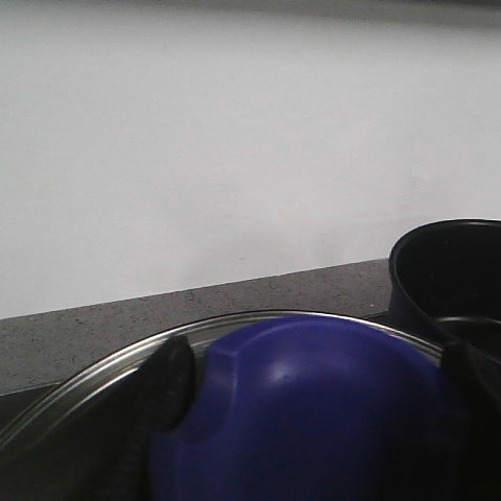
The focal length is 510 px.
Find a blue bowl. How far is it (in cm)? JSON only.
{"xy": [316, 409], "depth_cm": 10.0}
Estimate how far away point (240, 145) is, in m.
0.46
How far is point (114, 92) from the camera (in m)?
0.40
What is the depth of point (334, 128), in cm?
49.8
